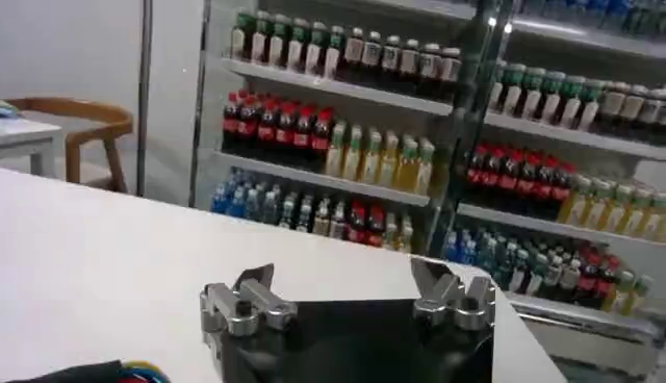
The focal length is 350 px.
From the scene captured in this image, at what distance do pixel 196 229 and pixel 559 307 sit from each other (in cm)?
146.2

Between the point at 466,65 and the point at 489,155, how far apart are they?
361mm

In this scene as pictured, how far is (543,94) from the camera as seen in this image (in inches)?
49.78

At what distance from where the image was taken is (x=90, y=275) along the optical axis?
41.9 centimetres

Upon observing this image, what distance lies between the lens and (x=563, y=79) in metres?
1.238

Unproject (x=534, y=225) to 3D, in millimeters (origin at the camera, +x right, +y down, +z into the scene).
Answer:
(776, 107, 1347)

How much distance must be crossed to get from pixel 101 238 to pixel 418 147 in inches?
43.89

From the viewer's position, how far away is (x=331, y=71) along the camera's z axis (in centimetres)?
128.5

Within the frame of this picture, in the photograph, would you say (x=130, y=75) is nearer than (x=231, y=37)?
No

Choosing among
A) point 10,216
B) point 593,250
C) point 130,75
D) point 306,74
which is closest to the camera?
point 10,216

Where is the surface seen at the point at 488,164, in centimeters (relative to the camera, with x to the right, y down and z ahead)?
(59.1, -12.9, 133.9)

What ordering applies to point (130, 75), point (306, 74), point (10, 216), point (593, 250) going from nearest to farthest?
point (10, 216), point (306, 74), point (593, 250), point (130, 75)

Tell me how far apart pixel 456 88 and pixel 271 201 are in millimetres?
838

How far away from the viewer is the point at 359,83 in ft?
4.307

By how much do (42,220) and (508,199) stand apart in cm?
143.7

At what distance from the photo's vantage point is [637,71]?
1.396 meters

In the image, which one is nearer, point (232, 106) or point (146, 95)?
point (232, 106)

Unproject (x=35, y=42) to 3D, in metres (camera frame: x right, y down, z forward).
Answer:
(-1.671, -0.864, 1.895)

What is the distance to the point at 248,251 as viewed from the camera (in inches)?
21.76

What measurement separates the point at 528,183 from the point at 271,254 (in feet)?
3.827

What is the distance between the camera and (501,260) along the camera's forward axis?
142.5 centimetres

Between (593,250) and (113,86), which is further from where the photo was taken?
(113,86)

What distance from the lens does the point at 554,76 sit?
123.7cm
